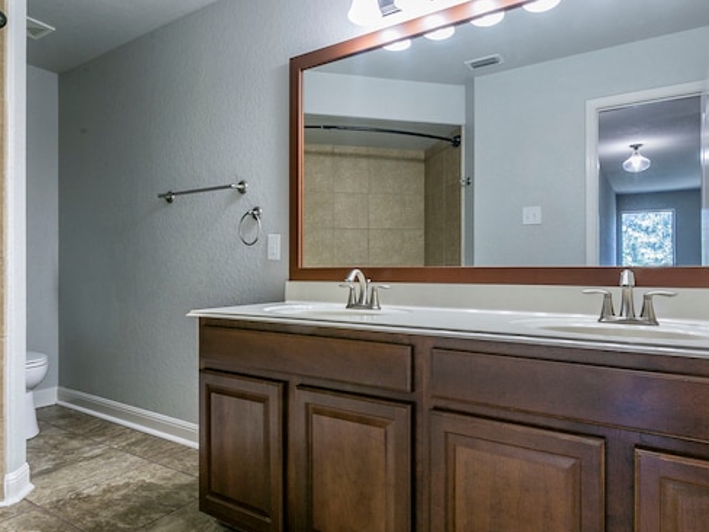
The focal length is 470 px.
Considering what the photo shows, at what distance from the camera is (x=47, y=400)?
10.7ft

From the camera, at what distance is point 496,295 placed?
1.60m

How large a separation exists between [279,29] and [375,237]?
109 cm

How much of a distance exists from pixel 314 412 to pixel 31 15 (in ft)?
8.92

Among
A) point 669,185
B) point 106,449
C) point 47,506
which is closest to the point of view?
point 669,185

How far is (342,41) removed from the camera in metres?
2.02

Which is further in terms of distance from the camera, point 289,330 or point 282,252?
point 282,252

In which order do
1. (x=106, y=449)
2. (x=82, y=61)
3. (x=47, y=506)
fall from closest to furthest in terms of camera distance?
(x=47, y=506) → (x=106, y=449) → (x=82, y=61)

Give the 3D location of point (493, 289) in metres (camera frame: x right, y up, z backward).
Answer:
(0.48, -0.08, -1.61)

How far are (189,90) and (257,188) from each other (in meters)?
0.77

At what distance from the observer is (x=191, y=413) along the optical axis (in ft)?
8.35

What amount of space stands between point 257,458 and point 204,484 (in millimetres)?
317

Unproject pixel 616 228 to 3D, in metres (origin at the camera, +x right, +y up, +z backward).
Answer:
(0.79, 0.11, -1.41)

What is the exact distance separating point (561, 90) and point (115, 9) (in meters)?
2.30

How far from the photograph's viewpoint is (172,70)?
2675mm

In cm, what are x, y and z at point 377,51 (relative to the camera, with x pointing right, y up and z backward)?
(9, 85, -192)

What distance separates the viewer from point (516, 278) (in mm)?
1569

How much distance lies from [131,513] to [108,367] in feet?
4.62

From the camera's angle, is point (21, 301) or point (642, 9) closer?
point (642, 9)

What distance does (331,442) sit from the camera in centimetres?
132

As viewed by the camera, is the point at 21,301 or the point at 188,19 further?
the point at 188,19

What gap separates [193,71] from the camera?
2.57 meters

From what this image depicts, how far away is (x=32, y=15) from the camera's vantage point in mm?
2653
